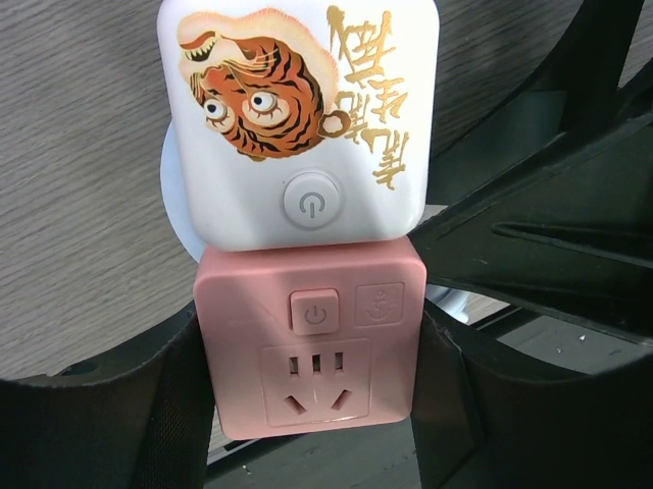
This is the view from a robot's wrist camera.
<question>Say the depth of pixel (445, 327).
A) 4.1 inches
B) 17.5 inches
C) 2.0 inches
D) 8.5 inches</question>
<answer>A)</answer>
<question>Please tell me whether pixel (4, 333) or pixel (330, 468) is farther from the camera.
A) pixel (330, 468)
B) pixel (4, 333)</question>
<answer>A)</answer>
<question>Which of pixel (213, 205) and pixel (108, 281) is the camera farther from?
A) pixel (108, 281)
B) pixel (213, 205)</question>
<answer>A)</answer>
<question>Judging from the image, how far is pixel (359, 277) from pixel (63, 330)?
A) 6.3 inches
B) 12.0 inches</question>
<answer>A)</answer>
